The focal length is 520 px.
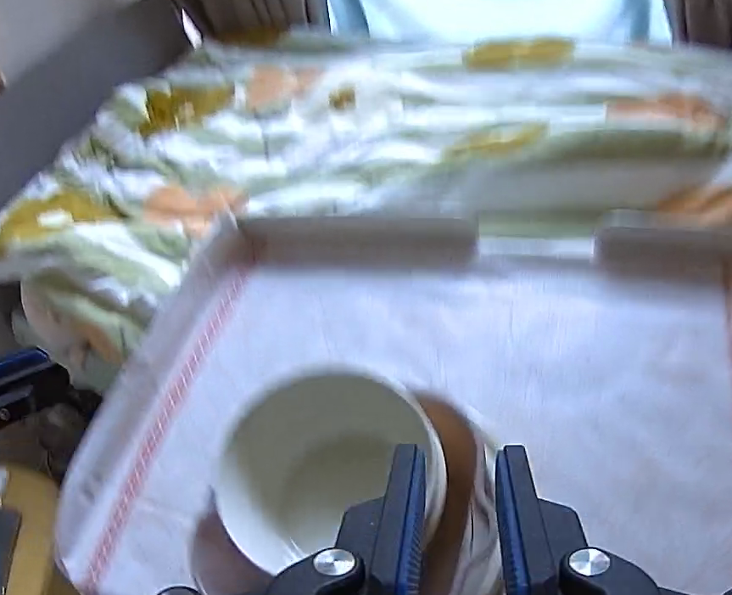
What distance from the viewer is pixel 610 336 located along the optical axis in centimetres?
36.2

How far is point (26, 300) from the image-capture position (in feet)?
2.845

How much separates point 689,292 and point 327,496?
12.57 inches

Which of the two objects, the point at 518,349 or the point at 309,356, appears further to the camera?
the point at 309,356

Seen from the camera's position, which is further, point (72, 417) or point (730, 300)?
point (72, 417)

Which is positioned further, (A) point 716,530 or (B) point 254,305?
(B) point 254,305

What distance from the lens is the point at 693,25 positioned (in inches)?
42.06

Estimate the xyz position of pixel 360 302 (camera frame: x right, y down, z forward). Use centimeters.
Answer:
(-0.5, 0.4, 45.8)

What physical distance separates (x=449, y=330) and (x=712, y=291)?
22.2 centimetres

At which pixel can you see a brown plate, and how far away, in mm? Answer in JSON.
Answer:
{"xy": [454, 457], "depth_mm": 235}

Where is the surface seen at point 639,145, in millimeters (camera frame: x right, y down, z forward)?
(396, -234, 677)

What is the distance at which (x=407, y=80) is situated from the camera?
1.112 m

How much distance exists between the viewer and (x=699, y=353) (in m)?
0.328

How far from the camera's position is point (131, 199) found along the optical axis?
103.8 centimetres

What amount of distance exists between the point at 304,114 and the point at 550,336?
942 millimetres

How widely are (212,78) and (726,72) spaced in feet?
4.374

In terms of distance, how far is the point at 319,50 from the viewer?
1445mm

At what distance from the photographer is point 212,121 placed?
3.926 ft
